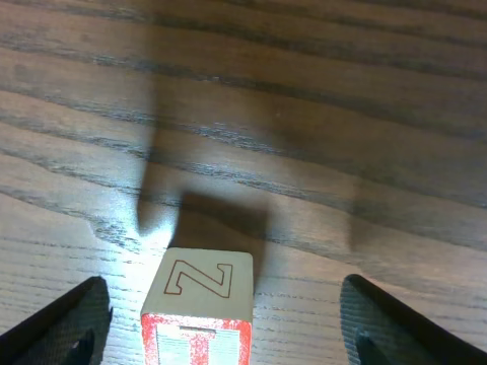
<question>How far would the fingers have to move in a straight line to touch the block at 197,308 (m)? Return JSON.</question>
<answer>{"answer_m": 0.009}</answer>
